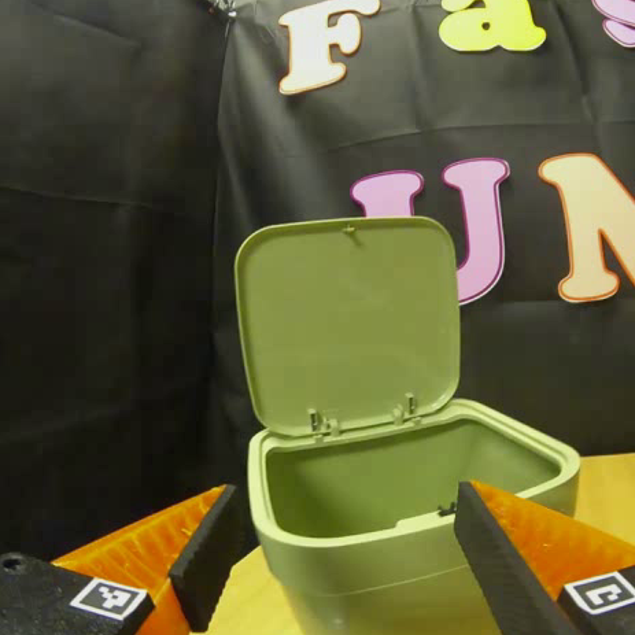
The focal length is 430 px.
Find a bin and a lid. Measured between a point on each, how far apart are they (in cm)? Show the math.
Bin: pixel (365, 451), depth ≈ 37.9 cm
Lid: pixel (346, 284), depth ≈ 35.0 cm
Gap in the image plane ≈ 17.6 cm
Depth gap = 37.9 - 35.0 = 2.9 cm
Straight-line distance = √(gap in the image plane² + depth gap²) = √(17.6² + 2.9²) = 17.8 cm
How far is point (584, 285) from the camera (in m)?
0.67
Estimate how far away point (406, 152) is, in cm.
78.8
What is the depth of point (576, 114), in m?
0.67
